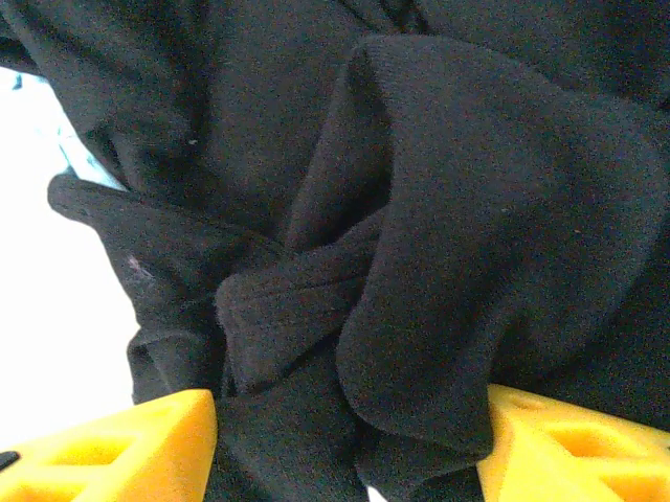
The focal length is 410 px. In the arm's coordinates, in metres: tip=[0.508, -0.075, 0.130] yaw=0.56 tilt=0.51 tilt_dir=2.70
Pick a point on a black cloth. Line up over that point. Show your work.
Black cloth: pixel (466, 175)
Where the gripper would land: (341, 406)
Gap right in the image: about 0.028 m
Gap up in the image: about 0.049 m
Image right, in the arm's axes = (cos(yaw), sin(yaw)) = (cos(0.56), sin(0.56)) = (0.847, 0.531)
Image up, in the arm's axes = (-sin(yaw), cos(yaw)) = (-0.531, 0.847)
Move = gap right * image right + gap up * image up = 0.028 * (0.847, 0.531) + 0.049 * (-0.531, 0.847) = (-0.002, 0.056) m
Goal = tip + move = (0.508, -0.075) + (-0.002, 0.056) = (0.506, -0.019) m
Distance to move = sqrt((-0.002)^2 + 0.056^2) = 0.056 m
Lined up already (within 0.02 m)? 0.056 >= 0.02, so no
